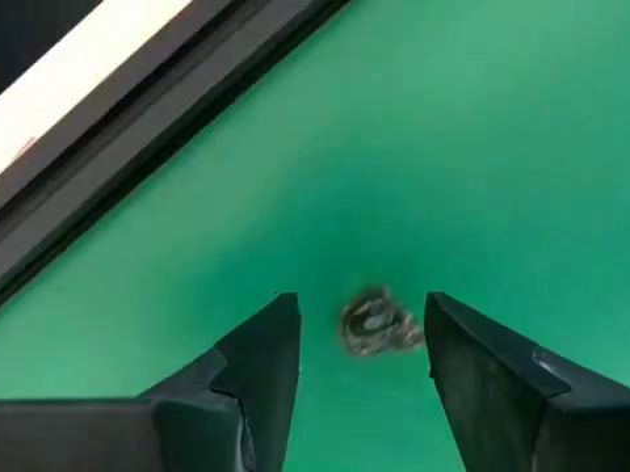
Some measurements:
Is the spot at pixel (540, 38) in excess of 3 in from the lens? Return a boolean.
True

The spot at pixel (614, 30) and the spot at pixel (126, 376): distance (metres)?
0.15 m.

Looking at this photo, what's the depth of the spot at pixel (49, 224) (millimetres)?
95 mm.

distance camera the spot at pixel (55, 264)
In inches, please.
4 in.

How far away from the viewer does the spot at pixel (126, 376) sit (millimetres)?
106 mm.

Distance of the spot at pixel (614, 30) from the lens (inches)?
4 in.

